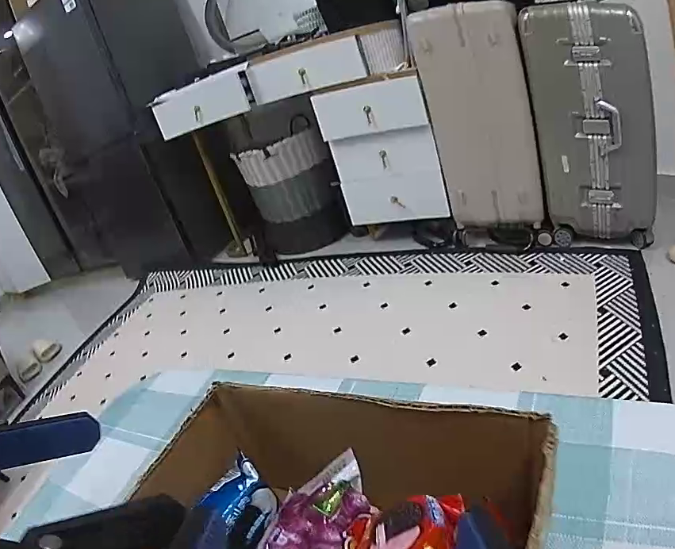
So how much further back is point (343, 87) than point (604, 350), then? 2 ft more distance.
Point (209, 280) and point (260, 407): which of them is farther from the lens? Point (209, 280) is further.
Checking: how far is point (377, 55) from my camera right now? Its depth is about 5 ft.
